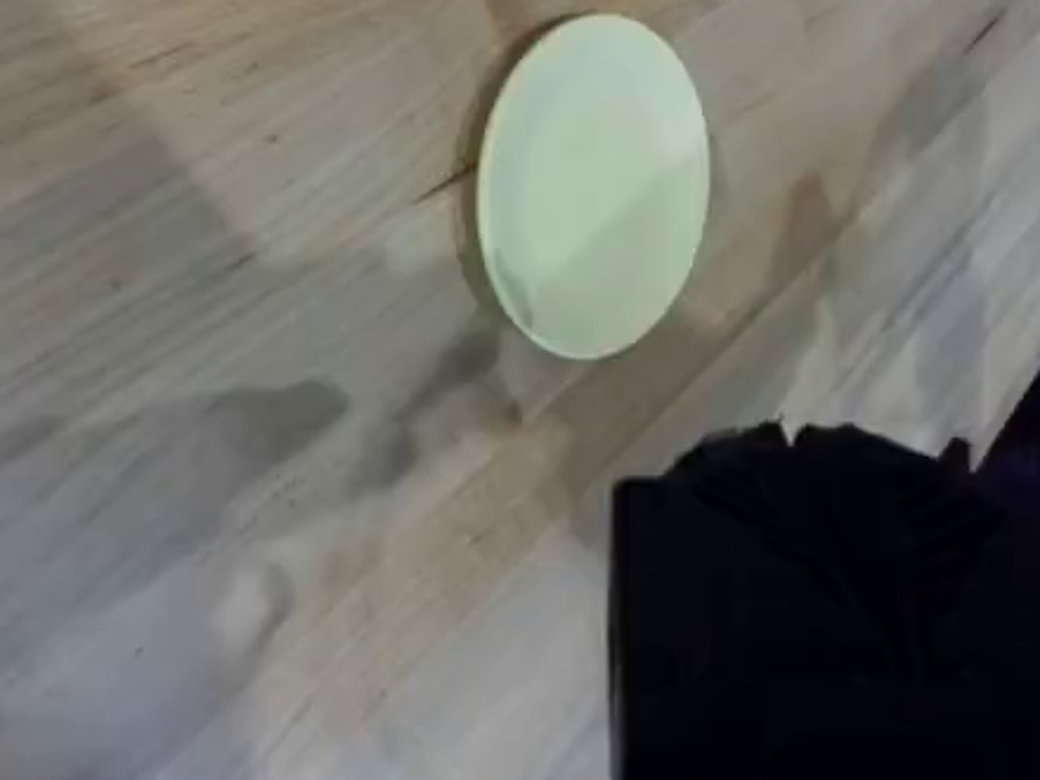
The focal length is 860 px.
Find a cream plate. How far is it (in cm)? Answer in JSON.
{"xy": [594, 183], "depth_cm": 29.8}
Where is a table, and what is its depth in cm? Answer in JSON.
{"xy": [128, 421], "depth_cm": 20.4}
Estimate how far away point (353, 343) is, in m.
0.245
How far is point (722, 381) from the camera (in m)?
0.391
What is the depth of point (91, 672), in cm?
21.0
